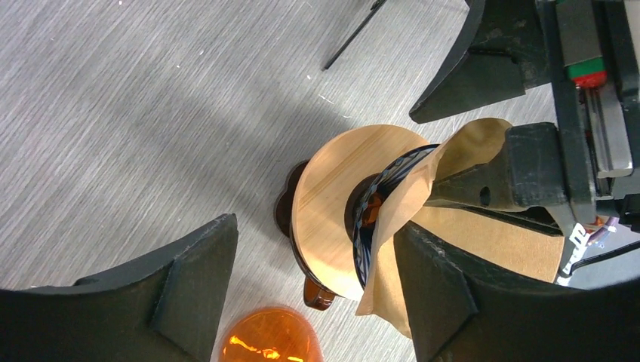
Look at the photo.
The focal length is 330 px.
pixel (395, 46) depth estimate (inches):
12.5
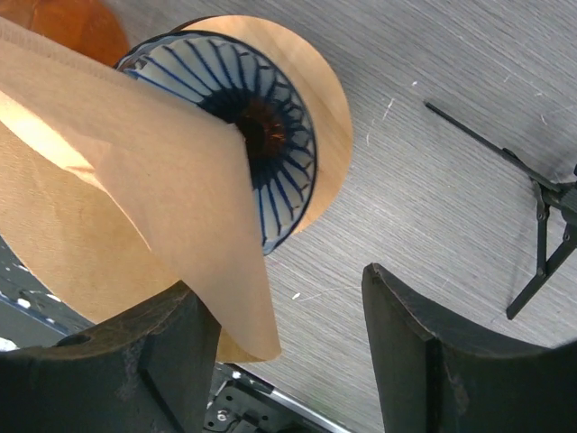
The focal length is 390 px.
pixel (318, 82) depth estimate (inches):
7.7
